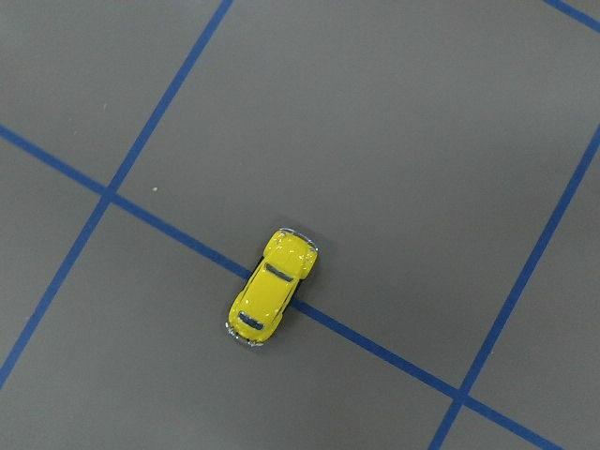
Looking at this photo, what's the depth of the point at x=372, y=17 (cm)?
43.3
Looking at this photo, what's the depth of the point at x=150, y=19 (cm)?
43.3
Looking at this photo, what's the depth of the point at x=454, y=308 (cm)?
42.0
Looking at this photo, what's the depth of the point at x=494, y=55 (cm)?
43.1
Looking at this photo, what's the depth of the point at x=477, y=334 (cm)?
41.9
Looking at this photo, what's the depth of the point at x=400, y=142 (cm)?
42.7
